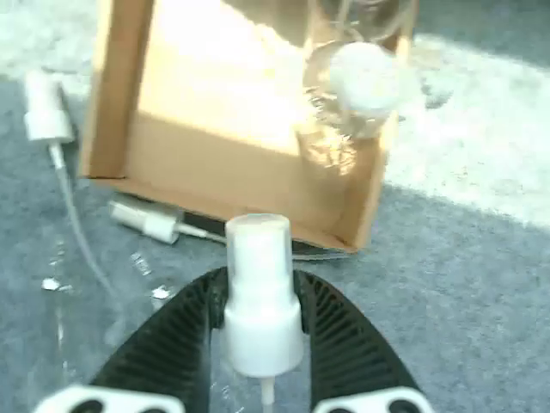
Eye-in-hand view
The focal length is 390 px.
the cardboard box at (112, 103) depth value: 21.5 cm.
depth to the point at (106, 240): 24.6 cm.
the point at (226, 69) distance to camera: 24.0 cm.
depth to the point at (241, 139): 24.4 cm.
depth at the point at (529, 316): 26.4 cm.
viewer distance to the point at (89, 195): 24.3 cm.
